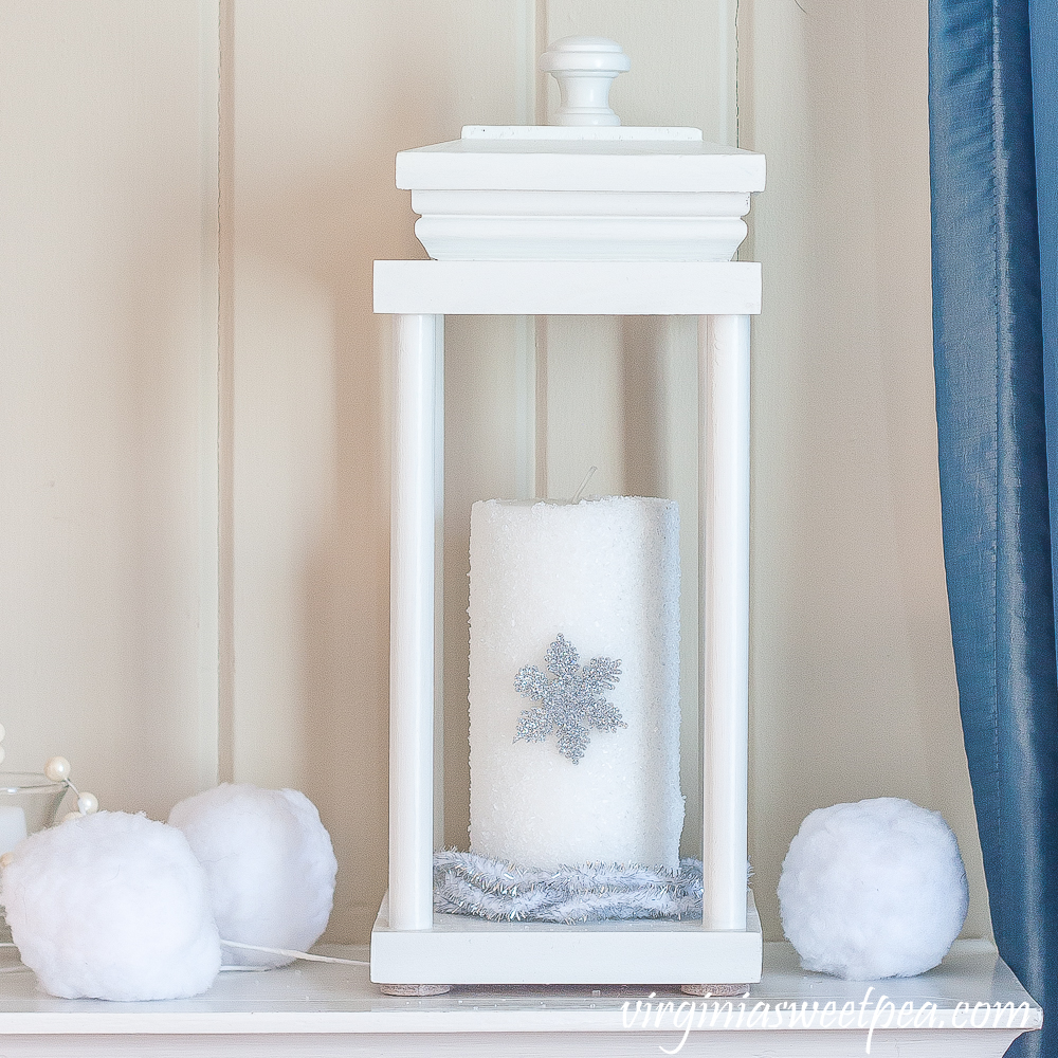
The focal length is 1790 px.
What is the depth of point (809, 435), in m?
0.772
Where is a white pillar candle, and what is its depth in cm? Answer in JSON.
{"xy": [597, 617], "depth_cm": 67.0}
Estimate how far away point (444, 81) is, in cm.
77.1
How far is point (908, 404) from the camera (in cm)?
77.1
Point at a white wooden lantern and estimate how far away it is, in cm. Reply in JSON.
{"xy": [571, 259], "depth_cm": 64.9}
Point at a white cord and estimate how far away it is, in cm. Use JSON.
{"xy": [295, 953], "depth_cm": 69.6}
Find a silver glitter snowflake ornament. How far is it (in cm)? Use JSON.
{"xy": [568, 699], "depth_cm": 66.6}
